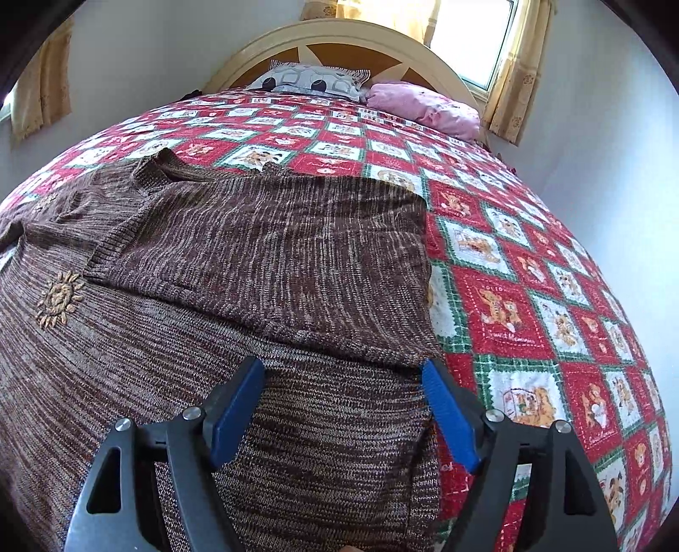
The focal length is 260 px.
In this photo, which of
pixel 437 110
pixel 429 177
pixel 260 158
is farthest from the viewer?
pixel 437 110

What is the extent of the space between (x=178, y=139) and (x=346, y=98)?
39.76 inches

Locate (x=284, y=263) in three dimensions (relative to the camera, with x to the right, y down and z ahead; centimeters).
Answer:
(-3.5, -1.8, 15.4)

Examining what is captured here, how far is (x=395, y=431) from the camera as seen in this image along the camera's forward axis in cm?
9.3

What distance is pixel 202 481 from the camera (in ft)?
0.135

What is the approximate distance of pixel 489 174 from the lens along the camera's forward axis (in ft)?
1.858

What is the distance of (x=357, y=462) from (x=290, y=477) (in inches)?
1.00

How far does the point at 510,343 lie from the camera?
158mm

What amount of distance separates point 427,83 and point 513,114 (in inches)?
22.58

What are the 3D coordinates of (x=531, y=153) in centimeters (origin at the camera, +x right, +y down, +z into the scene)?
(131.3, -97.1, 127.6)

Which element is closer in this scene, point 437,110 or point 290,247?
point 290,247

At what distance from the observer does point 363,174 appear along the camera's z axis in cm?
29.5

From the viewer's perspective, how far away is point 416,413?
3.92 inches

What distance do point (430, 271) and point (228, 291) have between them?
0.130 metres

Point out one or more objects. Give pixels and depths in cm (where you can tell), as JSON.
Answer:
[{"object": "curved wooden headboard", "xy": [339, 38]}, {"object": "sun motif", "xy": [59, 297]}, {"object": "red patchwork quilt", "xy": [531, 305], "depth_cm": 20.2}, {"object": "brown knit sweater", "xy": [271, 254], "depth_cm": 15.7}, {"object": "curtained window", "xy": [479, 38]}, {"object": "pink pillow", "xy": [424, 108], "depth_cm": 92.4}]

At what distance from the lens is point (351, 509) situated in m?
0.069

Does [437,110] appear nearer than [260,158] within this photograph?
No

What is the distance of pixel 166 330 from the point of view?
110 millimetres
